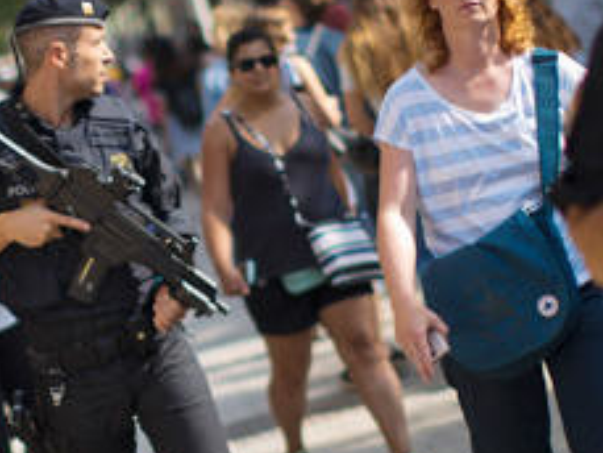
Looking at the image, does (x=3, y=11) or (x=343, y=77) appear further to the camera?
(x=3, y=11)

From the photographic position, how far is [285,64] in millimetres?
8531

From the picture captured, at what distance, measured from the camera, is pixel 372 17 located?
26.6 ft

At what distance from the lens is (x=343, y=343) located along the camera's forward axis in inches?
299

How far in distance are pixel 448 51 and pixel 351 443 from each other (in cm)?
371

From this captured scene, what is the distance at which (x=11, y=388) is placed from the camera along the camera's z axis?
7470 mm

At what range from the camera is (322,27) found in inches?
405

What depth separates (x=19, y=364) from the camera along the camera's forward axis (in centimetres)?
743

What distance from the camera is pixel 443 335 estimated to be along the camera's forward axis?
4.93 m

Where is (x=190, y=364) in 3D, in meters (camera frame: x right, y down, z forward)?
(-0.32, 0.40, 5.23)

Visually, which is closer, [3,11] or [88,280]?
[88,280]

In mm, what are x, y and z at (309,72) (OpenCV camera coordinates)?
(36, -728, 8596)

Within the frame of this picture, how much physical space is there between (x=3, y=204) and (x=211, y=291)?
25.7 inches

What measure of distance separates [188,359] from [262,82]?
2.60 metres

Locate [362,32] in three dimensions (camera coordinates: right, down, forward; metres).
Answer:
(0.27, -0.86, 8.12)

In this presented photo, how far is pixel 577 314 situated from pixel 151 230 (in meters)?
1.21

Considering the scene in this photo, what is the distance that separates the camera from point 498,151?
491 cm

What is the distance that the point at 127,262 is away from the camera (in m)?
5.11

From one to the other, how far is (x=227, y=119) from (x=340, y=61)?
1041mm

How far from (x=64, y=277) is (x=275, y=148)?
2.67 m

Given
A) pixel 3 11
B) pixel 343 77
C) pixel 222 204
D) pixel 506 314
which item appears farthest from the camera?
pixel 3 11

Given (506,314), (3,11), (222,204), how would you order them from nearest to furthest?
(506,314)
(222,204)
(3,11)

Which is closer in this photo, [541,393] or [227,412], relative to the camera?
[541,393]
